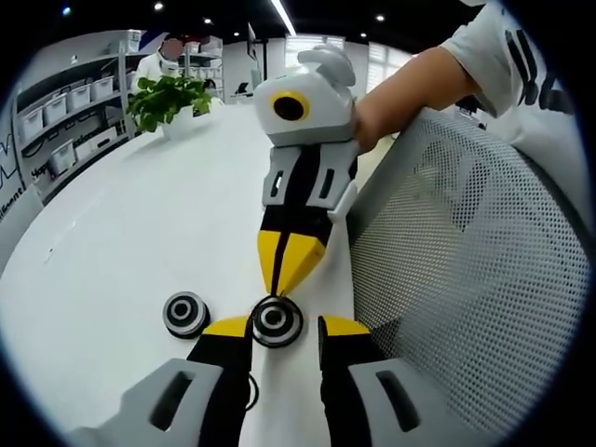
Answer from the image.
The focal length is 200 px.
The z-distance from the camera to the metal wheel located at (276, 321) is 14.1 centimeters.
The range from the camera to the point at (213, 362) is 6.3 centimeters.
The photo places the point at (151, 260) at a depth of 19.7 centimeters.
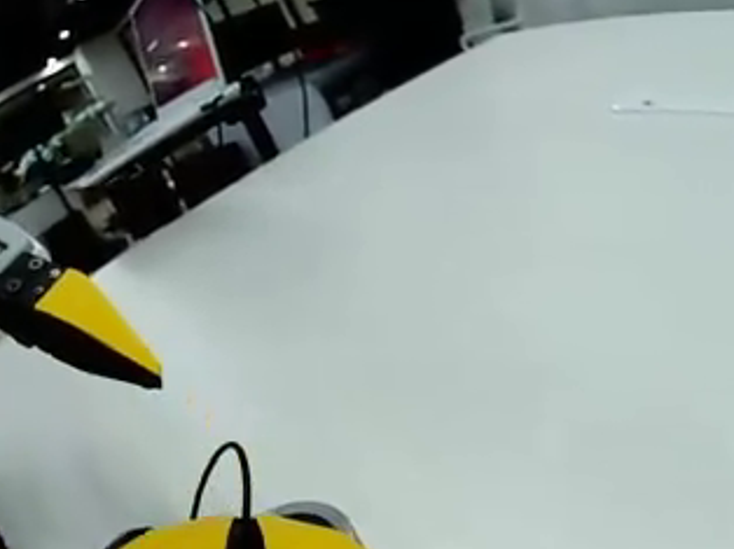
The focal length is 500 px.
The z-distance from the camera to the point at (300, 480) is 18.0 centimeters.
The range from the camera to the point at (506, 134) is 44.2 centimeters.
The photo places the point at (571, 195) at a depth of 30.6 centimeters.
